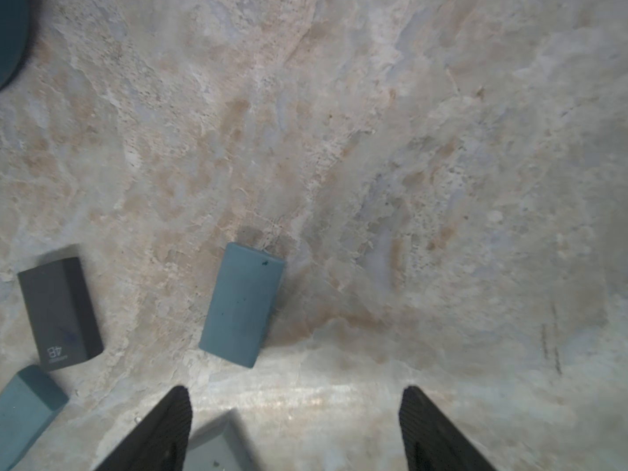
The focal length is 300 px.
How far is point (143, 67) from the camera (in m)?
0.13
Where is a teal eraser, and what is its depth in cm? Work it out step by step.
Position in the image: (242, 303)
Edges: (227, 360), (257, 249)
Size in pixels = sqrt((257 - 227)**2 + (360 - 249)**2) = 115 px
Real size ~ 4.5 cm
Depth = focal length * real size / size in pixels = 300 * 4.5 / 115 = 11.7 cm
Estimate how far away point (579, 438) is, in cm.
11.9
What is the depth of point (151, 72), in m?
0.13
